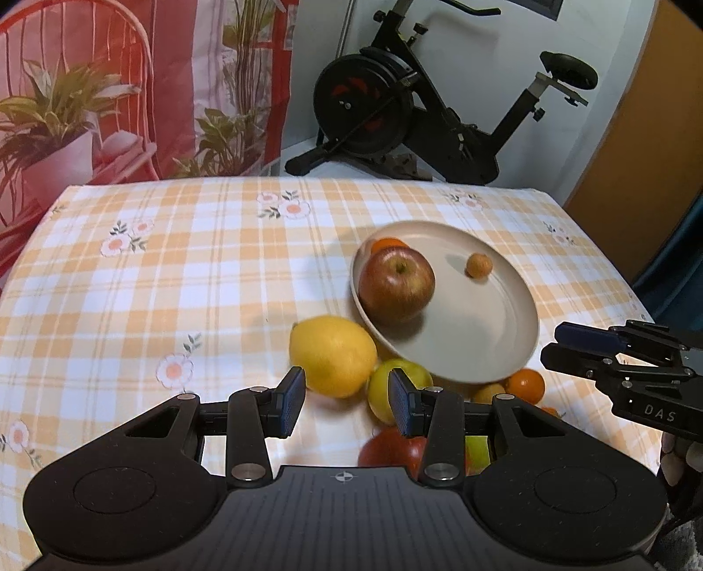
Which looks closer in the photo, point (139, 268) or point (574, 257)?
point (139, 268)

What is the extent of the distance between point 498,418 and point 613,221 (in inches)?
36.85

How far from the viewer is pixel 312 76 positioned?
4.178 ft

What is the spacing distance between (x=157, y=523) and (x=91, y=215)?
1.411 feet

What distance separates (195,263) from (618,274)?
65.6 cm

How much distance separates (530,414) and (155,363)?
253 millimetres

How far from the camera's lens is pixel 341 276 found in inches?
12.60

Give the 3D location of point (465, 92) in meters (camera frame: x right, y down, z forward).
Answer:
(0.532, -0.897, 1.164)

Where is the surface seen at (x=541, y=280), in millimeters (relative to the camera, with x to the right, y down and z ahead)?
(258, -22, 375)

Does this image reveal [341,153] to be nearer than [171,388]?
No

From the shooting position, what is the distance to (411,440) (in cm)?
16.8

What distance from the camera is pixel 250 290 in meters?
0.290

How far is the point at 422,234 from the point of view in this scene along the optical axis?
1.176 ft

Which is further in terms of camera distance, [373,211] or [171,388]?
[373,211]

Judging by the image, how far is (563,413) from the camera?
10.04 inches

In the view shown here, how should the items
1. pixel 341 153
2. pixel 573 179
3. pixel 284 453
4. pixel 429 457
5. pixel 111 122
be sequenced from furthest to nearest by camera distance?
1. pixel 341 153
2. pixel 573 179
3. pixel 111 122
4. pixel 284 453
5. pixel 429 457

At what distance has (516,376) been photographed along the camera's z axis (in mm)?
245

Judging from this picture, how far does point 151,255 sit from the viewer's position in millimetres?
297

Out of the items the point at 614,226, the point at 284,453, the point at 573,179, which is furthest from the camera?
the point at 573,179

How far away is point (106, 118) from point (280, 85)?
0.560 m

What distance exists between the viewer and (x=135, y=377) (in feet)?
0.708

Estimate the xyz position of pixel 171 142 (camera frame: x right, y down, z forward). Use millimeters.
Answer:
(-365, -327, 571)

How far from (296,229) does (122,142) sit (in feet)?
1.347
